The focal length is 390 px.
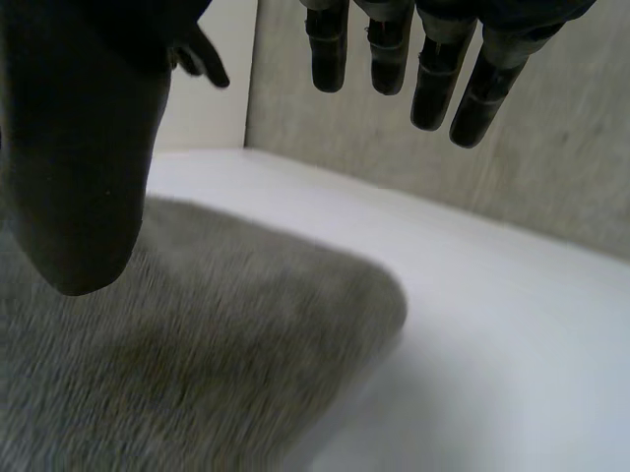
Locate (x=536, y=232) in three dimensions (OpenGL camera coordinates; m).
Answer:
(0.353, 0.000, -0.604)

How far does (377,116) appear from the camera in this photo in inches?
29.22

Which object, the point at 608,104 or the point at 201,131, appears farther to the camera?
the point at 201,131

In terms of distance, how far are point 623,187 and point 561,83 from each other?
17.0 cm

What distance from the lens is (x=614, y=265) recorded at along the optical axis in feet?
1.711

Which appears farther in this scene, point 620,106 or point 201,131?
point 201,131

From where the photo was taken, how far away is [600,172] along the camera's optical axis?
0.543 metres

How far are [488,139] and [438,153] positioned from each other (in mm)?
86

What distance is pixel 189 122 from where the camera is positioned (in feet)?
2.722

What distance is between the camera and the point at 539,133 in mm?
581

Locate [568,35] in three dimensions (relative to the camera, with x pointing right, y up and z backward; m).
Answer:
(0.360, 0.276, -0.538)

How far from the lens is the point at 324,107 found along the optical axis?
0.814 meters

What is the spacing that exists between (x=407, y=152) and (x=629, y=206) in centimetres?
34.2

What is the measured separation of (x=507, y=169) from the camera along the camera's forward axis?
61.8 centimetres

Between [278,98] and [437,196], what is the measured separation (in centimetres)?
43.4

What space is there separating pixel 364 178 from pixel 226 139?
356 mm

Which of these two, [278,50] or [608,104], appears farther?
[278,50]

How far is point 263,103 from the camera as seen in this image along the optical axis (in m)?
0.922

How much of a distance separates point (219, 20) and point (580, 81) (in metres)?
0.670

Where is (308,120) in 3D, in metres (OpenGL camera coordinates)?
(-0.006, 0.245, -0.846)

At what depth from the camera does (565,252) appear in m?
0.547
